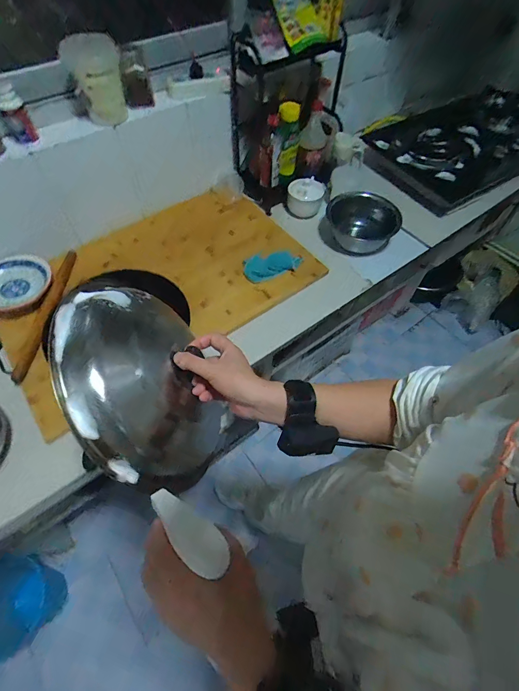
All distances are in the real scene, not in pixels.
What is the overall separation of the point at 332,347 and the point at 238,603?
4.691 ft

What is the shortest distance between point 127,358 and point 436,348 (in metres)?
1.718

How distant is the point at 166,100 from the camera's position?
911 mm

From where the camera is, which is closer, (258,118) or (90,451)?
(90,451)

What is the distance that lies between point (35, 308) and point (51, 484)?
16.85 inches

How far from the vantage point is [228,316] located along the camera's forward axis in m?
0.868

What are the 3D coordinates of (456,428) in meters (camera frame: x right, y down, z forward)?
(0.142, 0.060, 0.244)

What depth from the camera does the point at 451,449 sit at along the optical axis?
0.239 meters

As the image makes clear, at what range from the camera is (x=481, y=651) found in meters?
0.182

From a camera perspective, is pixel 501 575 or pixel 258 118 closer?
pixel 501 575

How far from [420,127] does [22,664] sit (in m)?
2.286

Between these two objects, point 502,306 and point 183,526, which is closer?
point 183,526

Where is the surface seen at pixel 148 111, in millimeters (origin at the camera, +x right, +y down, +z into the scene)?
(-295, -623, 904)

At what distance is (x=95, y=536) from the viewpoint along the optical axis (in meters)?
1.187

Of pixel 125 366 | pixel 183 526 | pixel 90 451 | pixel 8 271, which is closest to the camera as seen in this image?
pixel 183 526

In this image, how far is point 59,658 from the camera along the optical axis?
3.548 feet

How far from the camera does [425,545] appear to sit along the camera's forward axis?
0.222 meters

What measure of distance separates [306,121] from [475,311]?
1.257 metres

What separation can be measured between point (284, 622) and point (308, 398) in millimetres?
220

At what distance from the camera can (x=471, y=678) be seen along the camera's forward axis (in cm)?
18.1

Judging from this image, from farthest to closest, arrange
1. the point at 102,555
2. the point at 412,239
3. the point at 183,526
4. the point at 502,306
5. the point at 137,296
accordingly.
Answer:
the point at 502,306 > the point at 102,555 > the point at 412,239 > the point at 137,296 > the point at 183,526

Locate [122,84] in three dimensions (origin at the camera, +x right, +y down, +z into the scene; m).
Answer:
(-0.328, -0.625, 0.811)

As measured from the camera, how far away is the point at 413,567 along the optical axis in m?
0.225
